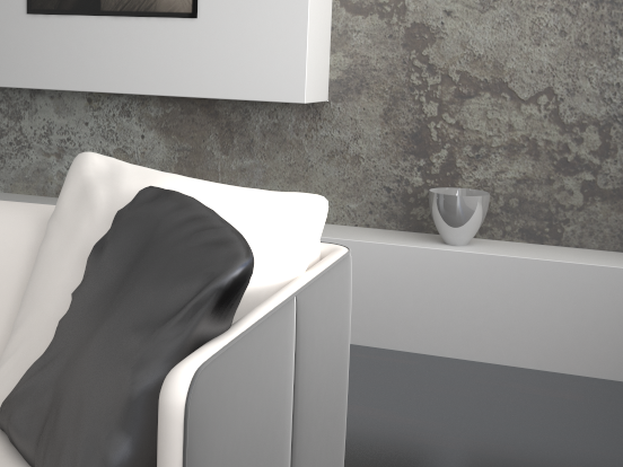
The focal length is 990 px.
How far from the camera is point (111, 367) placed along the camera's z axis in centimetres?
143

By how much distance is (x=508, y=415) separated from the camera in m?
3.03

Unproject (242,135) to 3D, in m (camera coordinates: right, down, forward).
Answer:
(-0.28, -0.39, 3.99)

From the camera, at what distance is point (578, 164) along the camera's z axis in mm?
3602

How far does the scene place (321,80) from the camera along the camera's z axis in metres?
3.74

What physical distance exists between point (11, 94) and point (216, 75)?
1.14 meters

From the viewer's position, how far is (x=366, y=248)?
3.61 meters

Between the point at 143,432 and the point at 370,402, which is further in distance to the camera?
the point at 370,402

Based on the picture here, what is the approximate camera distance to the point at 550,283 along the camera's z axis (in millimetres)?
3423

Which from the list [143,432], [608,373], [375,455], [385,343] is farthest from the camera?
[385,343]

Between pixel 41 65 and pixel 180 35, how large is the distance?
2.05 feet

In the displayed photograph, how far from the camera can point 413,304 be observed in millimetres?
3584

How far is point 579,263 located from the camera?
11.1 ft

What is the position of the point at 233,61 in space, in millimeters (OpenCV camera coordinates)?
(-291, -639, 3650)

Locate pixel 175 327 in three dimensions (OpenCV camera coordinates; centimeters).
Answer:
(-19, 13, 135)

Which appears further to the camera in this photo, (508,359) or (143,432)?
(508,359)

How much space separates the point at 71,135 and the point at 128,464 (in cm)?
308

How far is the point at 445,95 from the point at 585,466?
1.54 m

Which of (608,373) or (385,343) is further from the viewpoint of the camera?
(385,343)

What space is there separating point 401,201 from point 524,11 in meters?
0.84

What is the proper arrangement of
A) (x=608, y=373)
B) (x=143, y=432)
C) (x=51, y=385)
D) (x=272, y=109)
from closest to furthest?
(x=143, y=432), (x=51, y=385), (x=608, y=373), (x=272, y=109)

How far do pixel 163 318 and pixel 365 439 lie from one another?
150cm

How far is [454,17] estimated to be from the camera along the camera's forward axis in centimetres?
365
